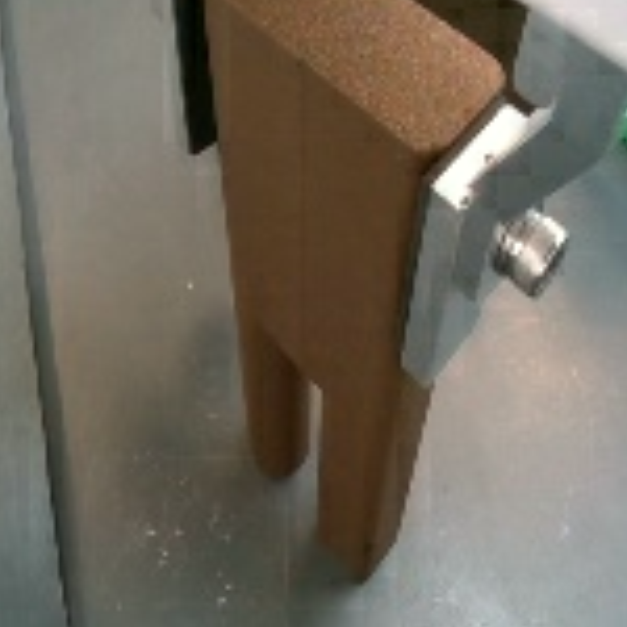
Depth comparison of the surface at <528, 624> and the surface at <403, 60>: the farther is the surface at <528, 624>.
Relative to the camera, the surface at <520, 495> sits at a depth of 24.1 centimeters.
The camera is separated from the surface at <512, 562> by 23.0 centimeters.
Between the surface at <616, 482> and the surface at <114, 35>, the greater distance from the camera belongs to the surface at <114, 35>.
The image puts the surface at <10, 453> at a depth of 22.1 centimeters.
The surface at <520, 495> lies at a distance from the surface at <616, 482> of about 3.7 centimeters.
